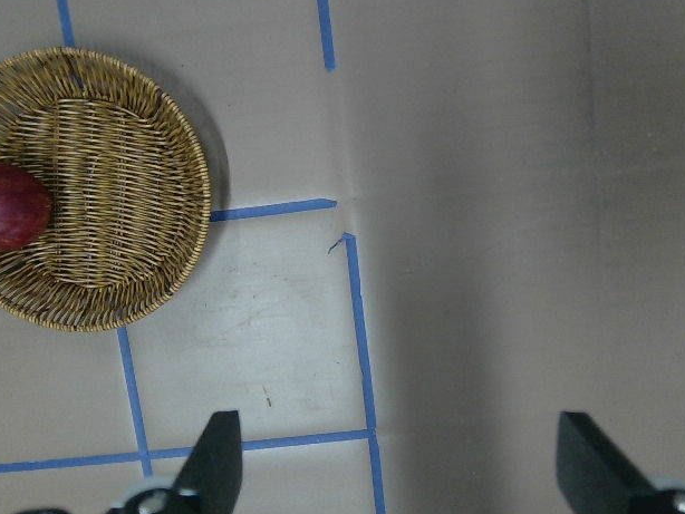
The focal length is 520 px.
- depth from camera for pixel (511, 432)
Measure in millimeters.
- 515 millimeters
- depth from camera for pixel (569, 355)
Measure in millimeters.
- 504 millimeters
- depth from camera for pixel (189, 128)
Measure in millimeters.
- 447 millimeters
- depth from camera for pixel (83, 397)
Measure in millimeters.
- 519 millimeters
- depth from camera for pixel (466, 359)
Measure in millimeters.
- 506 millimeters
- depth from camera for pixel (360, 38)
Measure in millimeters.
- 469 millimeters
